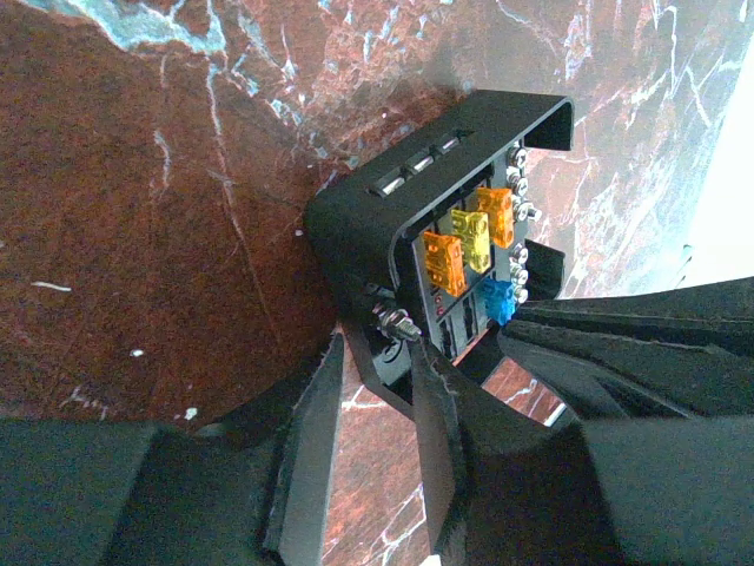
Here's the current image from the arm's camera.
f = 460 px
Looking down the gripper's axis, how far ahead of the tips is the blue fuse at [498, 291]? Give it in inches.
0.5 inches
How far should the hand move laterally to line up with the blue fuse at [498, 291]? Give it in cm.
4.6 centimeters to the right
